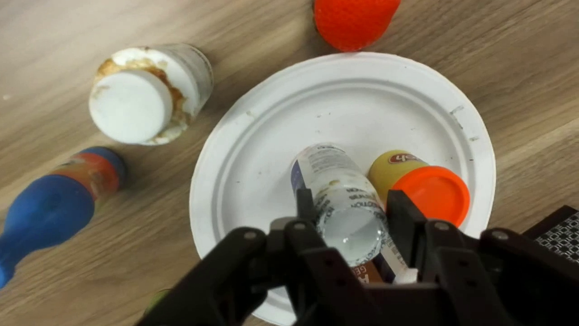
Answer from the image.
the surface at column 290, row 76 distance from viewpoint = 7.7 inches
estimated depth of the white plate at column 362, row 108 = 8.9 inches
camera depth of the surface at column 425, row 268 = 4.7 inches
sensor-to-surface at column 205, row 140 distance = 8.9 inches
